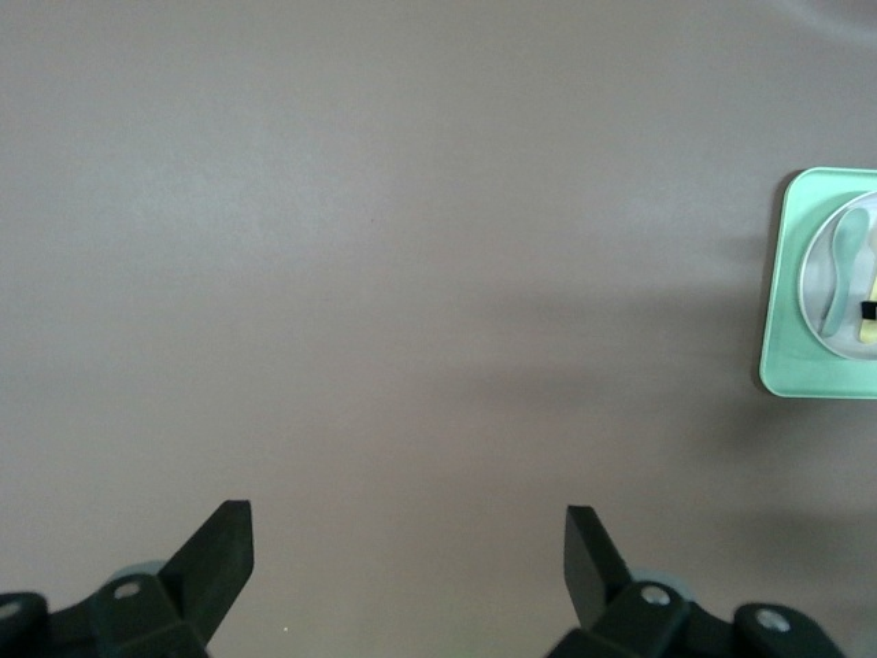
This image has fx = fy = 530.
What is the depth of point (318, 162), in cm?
57.2
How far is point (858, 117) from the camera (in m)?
0.595
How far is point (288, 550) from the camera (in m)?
0.638
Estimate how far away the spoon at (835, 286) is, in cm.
58.7
